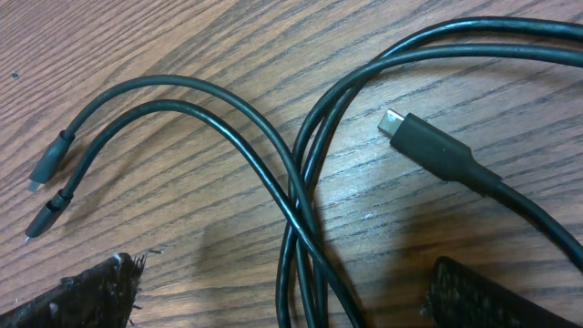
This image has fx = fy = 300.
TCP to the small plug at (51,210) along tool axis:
5.0 cm
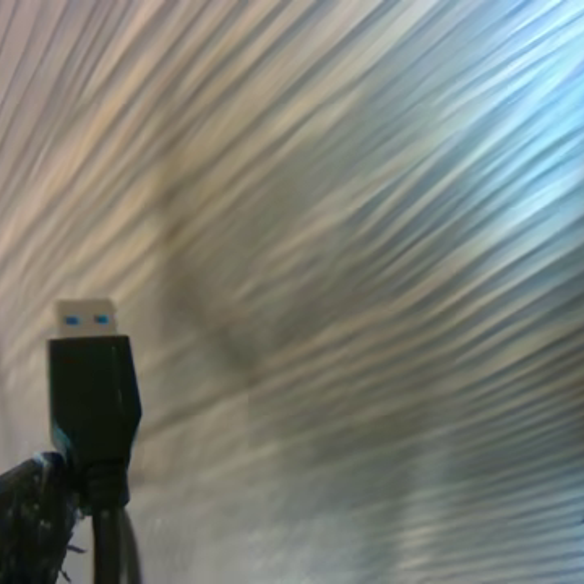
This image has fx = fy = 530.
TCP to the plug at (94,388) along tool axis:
1.1 cm
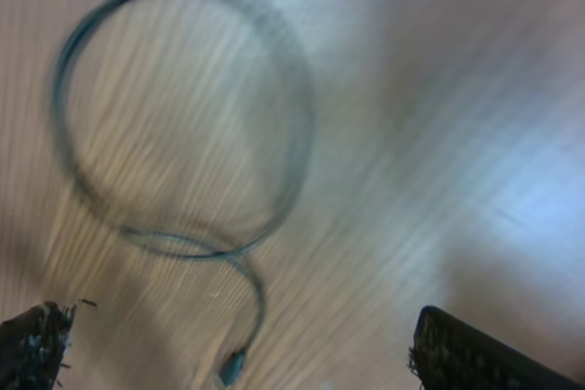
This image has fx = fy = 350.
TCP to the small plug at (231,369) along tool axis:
14.5 cm
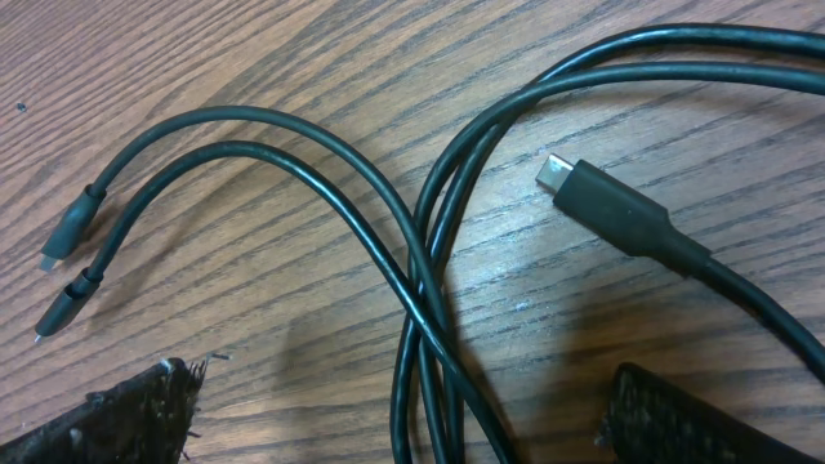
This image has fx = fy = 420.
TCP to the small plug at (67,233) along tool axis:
6.3 cm
